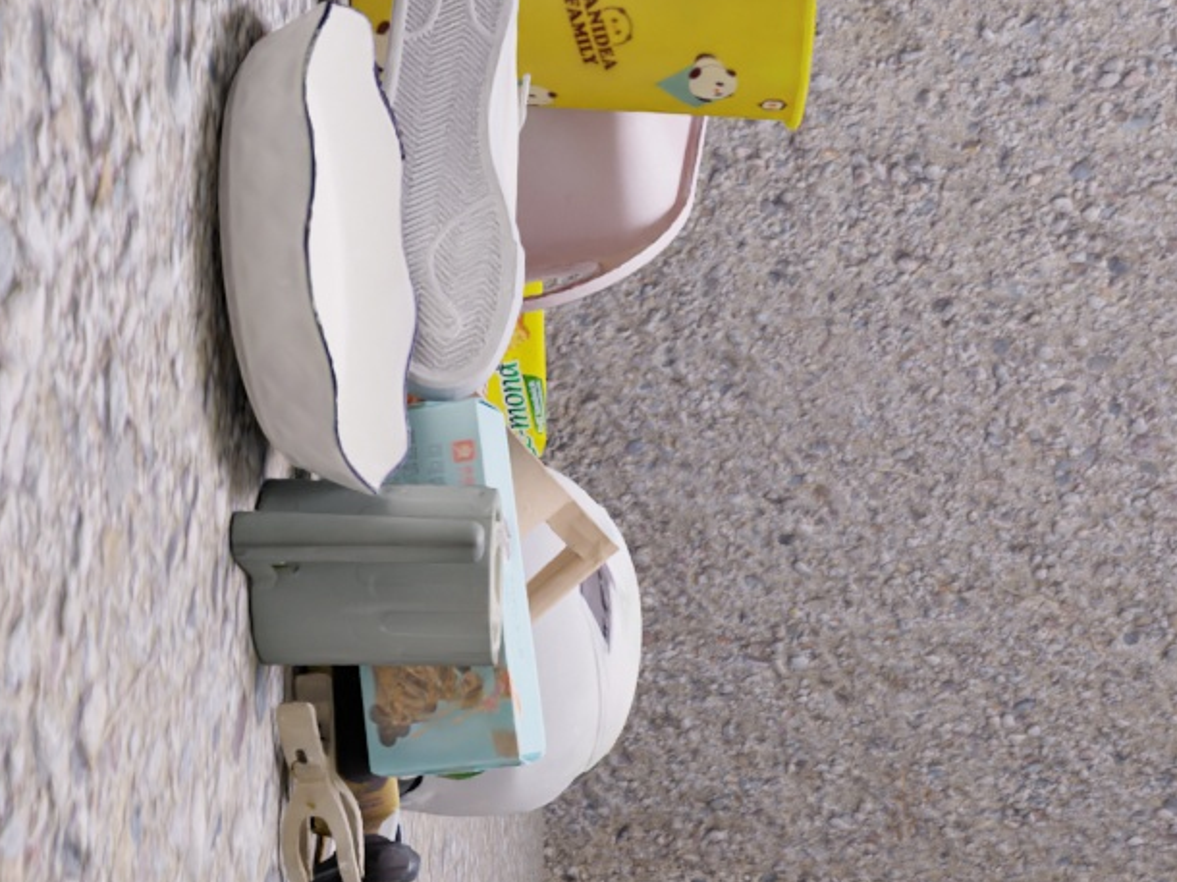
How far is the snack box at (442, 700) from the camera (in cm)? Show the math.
Edge pixels: (421, 402), (464, 775)
Physical span ≈ 18.0 cm
Span in the image = √((464 - 421)² + (775 - 402)²) = 375 px
Focal length ≈ 1770 px
Depth = focal length × physical span / span in the image = 1770 × 18.0 / 375 = 85.0 cm
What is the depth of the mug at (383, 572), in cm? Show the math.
Edge pixels: (230, 555), (504, 555)
Physical span ≈ 11.8 cm
Span in the image = 504 - 230 = 274 px
Depth = focal length × physical span / span in the image = 1770 × 11.8 / 274 = 76.2 cm
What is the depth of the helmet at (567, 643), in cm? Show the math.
Edge pixels: (583, 488), (430, 815)
Physical span ≈ 24.1 cm
Span in the image = √((583 - 430)² + (815 - 488)²) = 361 px
Depth = focal length × physical span / span in the image = 1770 × 24.1 / 361 = 118.2 cm
